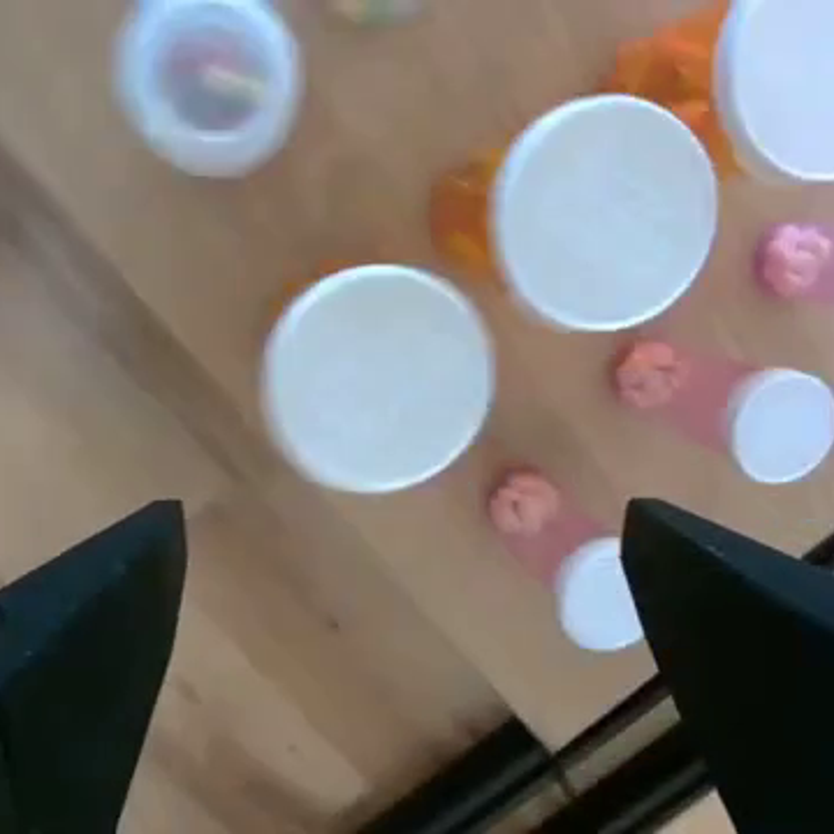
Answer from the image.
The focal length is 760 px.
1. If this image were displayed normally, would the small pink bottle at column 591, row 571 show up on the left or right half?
right
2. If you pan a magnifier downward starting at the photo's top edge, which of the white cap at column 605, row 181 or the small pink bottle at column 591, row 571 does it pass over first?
the white cap
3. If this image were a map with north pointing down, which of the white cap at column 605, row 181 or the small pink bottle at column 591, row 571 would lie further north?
the small pink bottle
